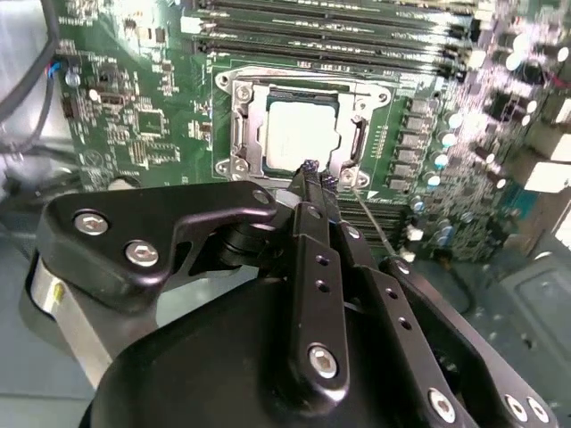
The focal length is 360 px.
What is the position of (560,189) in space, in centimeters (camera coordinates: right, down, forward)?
(16.5, -1.4, 20.9)

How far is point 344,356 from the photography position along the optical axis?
6.5 cm

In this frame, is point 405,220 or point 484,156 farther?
point 405,220

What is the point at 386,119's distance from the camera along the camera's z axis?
0.217 metres

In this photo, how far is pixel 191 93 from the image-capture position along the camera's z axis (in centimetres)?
20.9

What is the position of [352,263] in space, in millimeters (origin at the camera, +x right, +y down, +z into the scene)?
(20, 15, 104)

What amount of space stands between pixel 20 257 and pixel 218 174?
146mm

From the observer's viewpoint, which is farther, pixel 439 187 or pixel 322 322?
pixel 439 187

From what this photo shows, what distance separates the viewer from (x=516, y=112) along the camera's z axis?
0.684 feet

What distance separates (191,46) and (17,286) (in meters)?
0.179

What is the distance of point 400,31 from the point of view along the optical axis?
0.189 meters

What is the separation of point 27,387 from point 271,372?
0.542ft

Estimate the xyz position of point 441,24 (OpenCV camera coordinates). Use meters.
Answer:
(0.083, -0.100, 0.186)

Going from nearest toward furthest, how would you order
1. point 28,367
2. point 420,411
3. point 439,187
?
point 420,411
point 28,367
point 439,187

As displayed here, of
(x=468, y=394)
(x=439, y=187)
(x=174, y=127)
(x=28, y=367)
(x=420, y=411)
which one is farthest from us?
(x=439, y=187)

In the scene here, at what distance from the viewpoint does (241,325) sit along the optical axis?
0.232ft

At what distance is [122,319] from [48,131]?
8.79 inches

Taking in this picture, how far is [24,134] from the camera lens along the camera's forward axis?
0.775 ft

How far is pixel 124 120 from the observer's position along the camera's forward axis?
21.8 centimetres

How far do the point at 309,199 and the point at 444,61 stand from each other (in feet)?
0.420

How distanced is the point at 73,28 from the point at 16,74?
0.190ft

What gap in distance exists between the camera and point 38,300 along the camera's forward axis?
0.075 meters

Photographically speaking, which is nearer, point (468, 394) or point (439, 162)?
point (468, 394)
